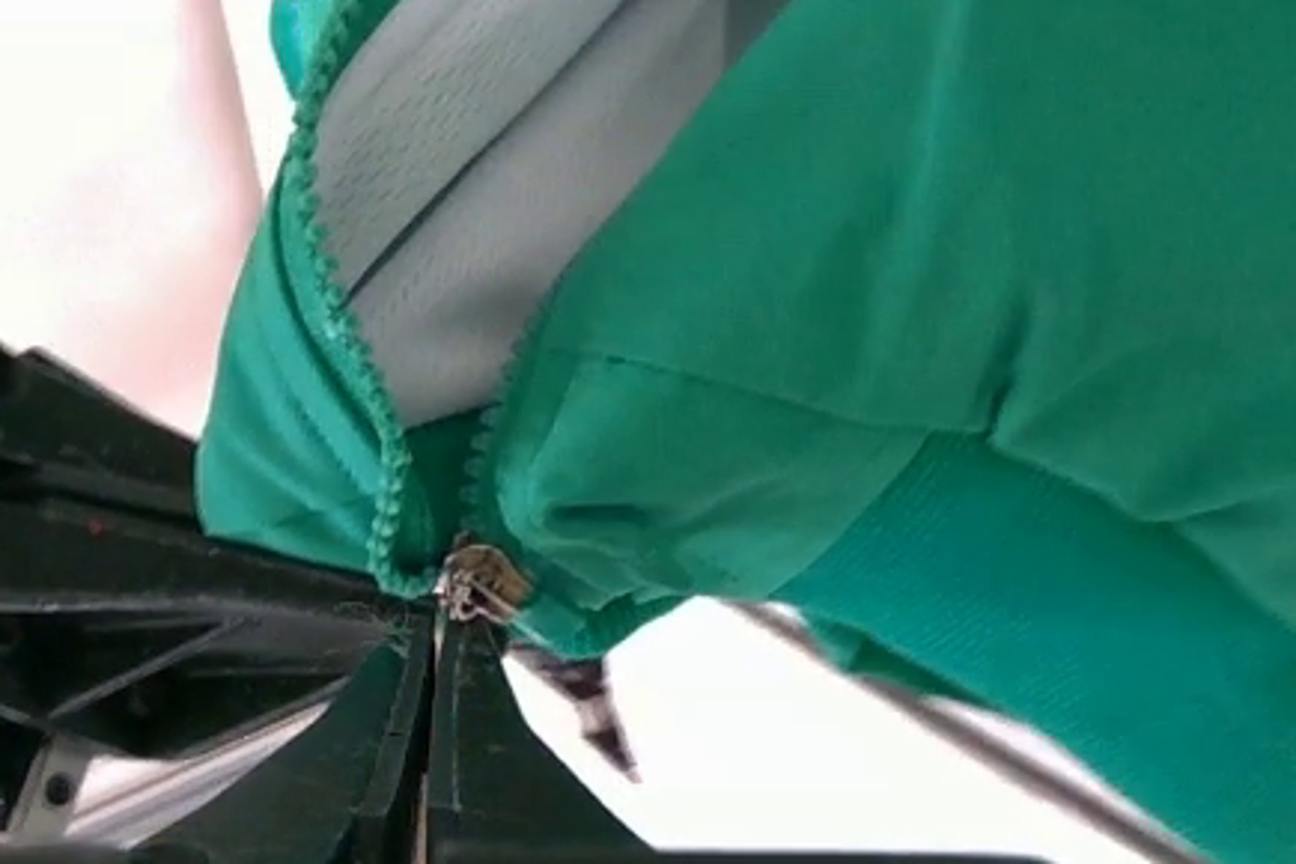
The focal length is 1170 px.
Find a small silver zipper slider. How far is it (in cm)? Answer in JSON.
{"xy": [481, 585], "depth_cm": 15.2}
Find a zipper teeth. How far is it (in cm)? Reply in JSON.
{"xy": [329, 67], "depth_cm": 13.6}
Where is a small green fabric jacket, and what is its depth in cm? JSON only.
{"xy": [925, 281], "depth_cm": 13.9}
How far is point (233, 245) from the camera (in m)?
0.806
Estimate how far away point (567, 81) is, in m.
0.149
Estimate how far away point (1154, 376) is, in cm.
14.0
